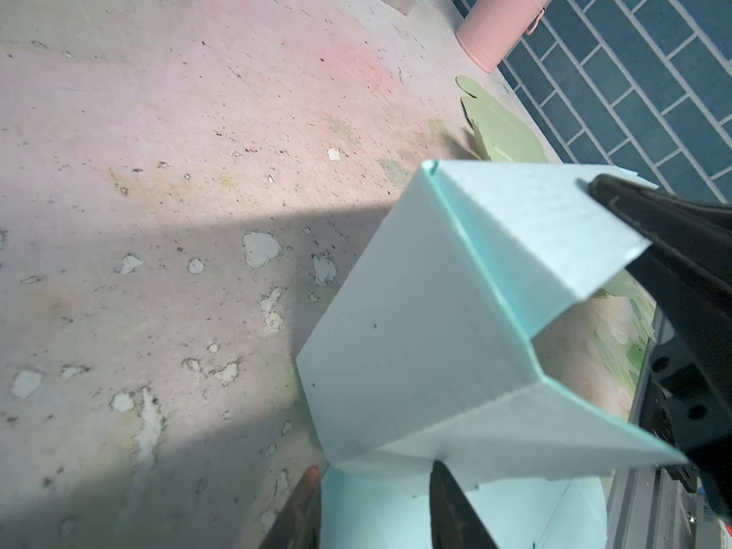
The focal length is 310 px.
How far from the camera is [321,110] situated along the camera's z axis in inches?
9.81

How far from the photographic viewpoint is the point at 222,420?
4.64 inches

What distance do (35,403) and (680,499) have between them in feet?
1.51

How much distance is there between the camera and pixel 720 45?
18.72 inches

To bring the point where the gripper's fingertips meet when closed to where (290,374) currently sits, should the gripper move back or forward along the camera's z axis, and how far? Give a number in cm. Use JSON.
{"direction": "forward", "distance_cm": 4.9}

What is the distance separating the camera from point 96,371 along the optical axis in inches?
4.20

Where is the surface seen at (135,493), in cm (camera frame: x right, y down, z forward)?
(-7.4, 6.6, 9.6)

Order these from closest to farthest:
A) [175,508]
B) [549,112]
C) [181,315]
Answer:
1. [175,508]
2. [181,315]
3. [549,112]

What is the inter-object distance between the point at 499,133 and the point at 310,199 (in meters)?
0.36

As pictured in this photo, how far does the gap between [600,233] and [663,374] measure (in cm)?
9.9

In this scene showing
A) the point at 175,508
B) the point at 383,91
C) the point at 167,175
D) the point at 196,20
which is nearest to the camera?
the point at 175,508

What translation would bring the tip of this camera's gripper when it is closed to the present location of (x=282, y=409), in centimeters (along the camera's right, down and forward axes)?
(-3.7, -0.3, 4.1)

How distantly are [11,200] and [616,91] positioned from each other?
784 mm

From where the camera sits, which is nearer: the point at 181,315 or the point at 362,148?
the point at 181,315

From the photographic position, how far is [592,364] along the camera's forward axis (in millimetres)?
297

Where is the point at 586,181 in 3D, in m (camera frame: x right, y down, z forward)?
(0.076, -0.029, 0.107)

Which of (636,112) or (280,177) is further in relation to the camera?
(636,112)

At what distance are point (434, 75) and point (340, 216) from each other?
1.034 ft

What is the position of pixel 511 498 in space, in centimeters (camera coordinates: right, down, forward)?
(8.5, 12.2, 16.8)

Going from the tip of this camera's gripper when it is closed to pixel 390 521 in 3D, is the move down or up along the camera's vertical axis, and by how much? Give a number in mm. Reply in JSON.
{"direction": "down", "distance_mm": 45}

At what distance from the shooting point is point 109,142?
149mm

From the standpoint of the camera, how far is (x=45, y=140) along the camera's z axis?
136mm

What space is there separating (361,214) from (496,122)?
0.36 m

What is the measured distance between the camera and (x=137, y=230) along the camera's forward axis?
0.448 feet

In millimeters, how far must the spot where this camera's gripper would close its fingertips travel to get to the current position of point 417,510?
71

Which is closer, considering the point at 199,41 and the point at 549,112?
the point at 199,41

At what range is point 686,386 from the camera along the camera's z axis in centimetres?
12.0
